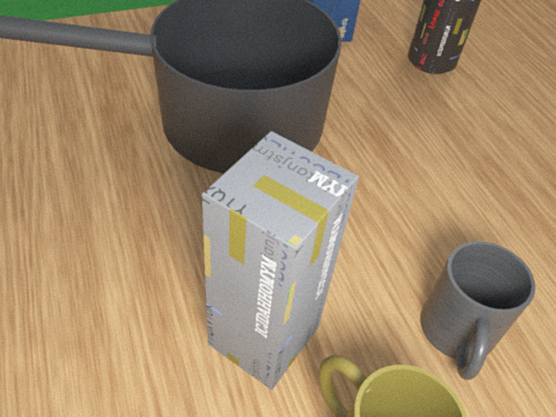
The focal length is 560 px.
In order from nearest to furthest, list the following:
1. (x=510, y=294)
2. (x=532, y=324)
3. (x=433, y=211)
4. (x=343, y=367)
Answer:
(x=343, y=367) < (x=510, y=294) < (x=532, y=324) < (x=433, y=211)

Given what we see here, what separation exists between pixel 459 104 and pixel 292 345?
1.415 ft

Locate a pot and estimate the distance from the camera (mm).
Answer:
(221, 59), 710 mm

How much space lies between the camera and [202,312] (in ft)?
1.61

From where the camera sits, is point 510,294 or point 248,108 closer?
point 510,294

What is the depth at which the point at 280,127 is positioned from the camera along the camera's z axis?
1.845ft

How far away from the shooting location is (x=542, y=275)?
54.9 cm

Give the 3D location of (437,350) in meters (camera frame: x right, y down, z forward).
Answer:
(0.137, 0.122, 0.487)

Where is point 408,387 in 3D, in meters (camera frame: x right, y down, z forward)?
(0.087, 0.119, 0.374)

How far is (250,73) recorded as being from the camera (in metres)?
0.72

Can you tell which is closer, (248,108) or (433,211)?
(248,108)

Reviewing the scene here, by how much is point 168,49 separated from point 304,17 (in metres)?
0.16

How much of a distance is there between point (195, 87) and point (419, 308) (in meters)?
0.29

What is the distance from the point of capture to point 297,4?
64.3cm

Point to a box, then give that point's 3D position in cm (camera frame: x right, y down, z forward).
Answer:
(272, 253), at (-0.3, 2.6, 32.2)

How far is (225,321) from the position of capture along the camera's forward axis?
42.0 cm

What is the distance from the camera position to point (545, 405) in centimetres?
46.3

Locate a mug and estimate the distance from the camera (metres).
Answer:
(390, 392), 0.384 metres

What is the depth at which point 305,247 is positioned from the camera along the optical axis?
320 mm

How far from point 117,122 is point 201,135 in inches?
5.40
